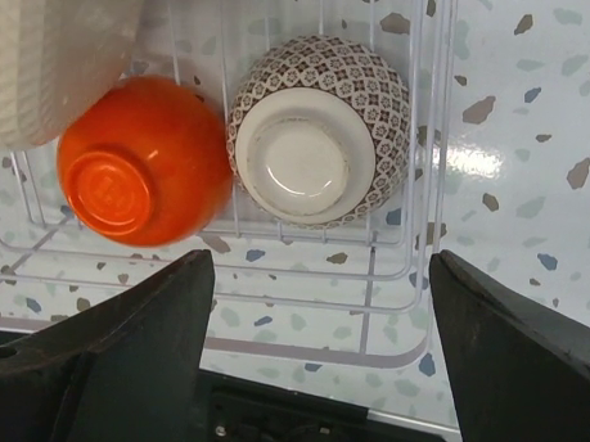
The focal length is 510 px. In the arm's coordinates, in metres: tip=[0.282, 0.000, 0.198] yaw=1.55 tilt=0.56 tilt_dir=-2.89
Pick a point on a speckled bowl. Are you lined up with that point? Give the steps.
Speckled bowl: pixel (320, 134)
Spot straight below the gripper: (357, 163)
Error right in the picture ≈ -0.018 m
Error up in the picture ≈ 0.014 m
Picture right, in the arm's axes = (cos(yaw), sin(yaw)) = (cos(1.55), sin(1.55)) = (0.021, 1.000)
Picture up, in the arm's axes = (-sin(yaw), cos(yaw)) = (-1.000, 0.021)
Move = error right · picture right + error up · picture up = -0.018 · (0.021, 1.000) + 0.014 · (-1.000, 0.021) = (-0.014, -0.018) m
Target = tip + move = (0.282, 0.000) + (-0.014, -0.018) = (0.268, -0.018) m
Length of the move = √((-0.014)² + (-0.018)²) = 0.023 m
Lined up (within 0.02 m)? 0.023 ≥ 0.02, so no
